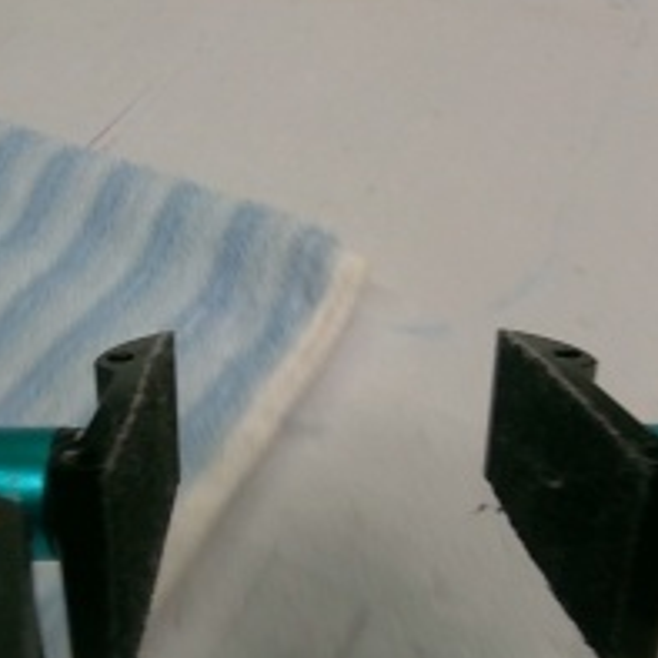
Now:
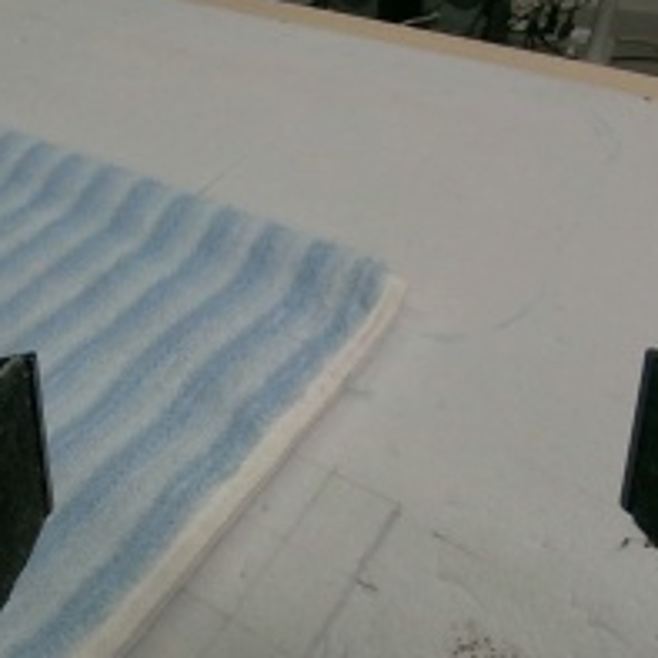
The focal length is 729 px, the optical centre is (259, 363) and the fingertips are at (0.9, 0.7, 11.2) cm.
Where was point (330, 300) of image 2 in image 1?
[262, 294]
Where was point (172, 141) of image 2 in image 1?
[53, 72]
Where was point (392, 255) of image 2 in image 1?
[347, 214]
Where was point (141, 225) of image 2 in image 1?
[10, 198]
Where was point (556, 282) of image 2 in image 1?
[569, 234]
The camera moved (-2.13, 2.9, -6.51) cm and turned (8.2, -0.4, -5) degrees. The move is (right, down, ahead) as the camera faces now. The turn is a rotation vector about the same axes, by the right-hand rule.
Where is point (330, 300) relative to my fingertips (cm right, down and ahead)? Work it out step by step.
In image 1: (262, 294)
Lens distortion: small
With the camera's turn undone = (262, 294) rotated by (-8.2, 0.4, 5) degrees = (269, 399)
Disparity in y = 399 - 300 = 99 px
Pixels from centre = 399 - 363 = 36 px
Depth = (focal length * move down - pixels from centre * move ahead) / disparity = (729 * 2.9 - 36 * (-6.51)) / 99 = (2114.1 - (-234.36)) / 99 = 2348.46 / 99 = 23.7 cm
Right of the camera = (x - centre x) * depth / focal length = (330 - 259) * 23.7 / 729 = 2.3 cm
Down from the camera = (y - centre y) * depth / focal length = (300 - 363) * 23.7 / 729 = -2.0 cm
Offset = (right, down, depth) - fingertips = (2.3, -2.0, 23.7) - (0.9, 0.7, 11.2) = (1.4, -2.7, 12.5) cm
Is that point where the fingertips would close? no
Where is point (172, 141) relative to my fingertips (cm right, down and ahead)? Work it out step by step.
In image 1: (53, 72)
Lens distortion: small
With the camera's turn undone = (53, 72) rotated by (-8.2, 0.4, 5) degrees = (88, 172)
Disparity in x = 88 - 172 = -84 px
Pixels from centre = 88 - 259 = -171 px
Depth = (focal length * move right - pixels from centre * move ahead) / disparity = (729 * (-2.13) - (-171) * (-6.51)) / (-84) = (-1552.77 - 1113.21) / (-84) = -2665.98 / (-84) = 31.7 cm
Right of the camera = (x - centre x) * depth / focal length = (172 - 259) * 31.7 / 729 = -3.8 cm
Down from the camera = (y - centre y) * depth / focal length = (141 - 363) * 31.7 / 729 = -9.7 cm
Offset = (right, down, depth) - fingertips = (-3.8, -9.7, 31.7) - (0.9, 0.7, 11.2) = (-4.7, -10.4, 20.5) cm
Is that point where the fingertips would close? no
